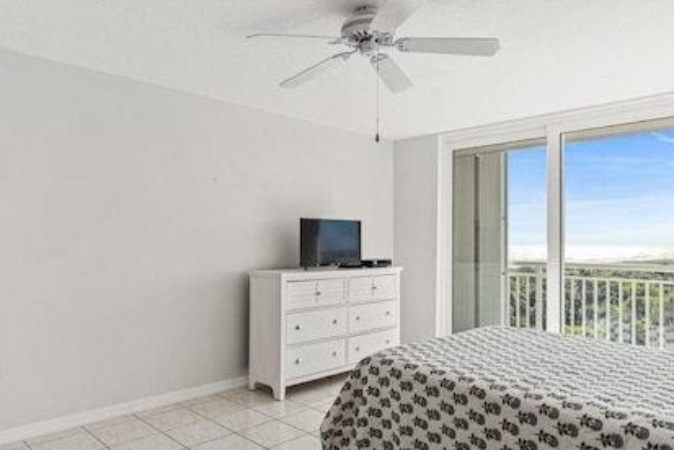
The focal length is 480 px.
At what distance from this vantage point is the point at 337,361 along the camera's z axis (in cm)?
404

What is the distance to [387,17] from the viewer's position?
2.07 m

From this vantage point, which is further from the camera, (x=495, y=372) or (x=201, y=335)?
(x=201, y=335)

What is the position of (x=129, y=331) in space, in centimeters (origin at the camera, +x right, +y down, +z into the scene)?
(-145, 75, 332)

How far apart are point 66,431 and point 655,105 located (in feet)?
15.6

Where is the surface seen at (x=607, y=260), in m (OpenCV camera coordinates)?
(2.32, 0.31, 4.13)

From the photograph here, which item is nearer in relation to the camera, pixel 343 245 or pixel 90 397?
pixel 90 397

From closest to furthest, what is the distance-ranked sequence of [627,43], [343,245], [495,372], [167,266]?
[495,372]
[627,43]
[167,266]
[343,245]

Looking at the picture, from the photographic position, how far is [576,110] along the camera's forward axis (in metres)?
4.03

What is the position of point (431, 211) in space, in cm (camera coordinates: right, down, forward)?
(98, -13, 503)

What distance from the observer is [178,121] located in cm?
364

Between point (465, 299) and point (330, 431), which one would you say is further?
point (465, 299)

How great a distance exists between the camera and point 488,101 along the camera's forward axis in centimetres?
388

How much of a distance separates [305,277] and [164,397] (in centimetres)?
137

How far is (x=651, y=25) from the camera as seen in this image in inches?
99.6

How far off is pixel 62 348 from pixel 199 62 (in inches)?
79.3

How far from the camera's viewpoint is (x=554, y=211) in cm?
418

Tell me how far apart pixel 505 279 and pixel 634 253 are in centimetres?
110

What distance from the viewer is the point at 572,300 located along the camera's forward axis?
169 inches

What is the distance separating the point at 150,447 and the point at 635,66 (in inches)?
148

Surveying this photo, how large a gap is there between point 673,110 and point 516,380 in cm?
285

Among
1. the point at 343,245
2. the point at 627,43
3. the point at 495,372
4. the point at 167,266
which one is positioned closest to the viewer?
the point at 495,372

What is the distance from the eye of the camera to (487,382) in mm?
2002
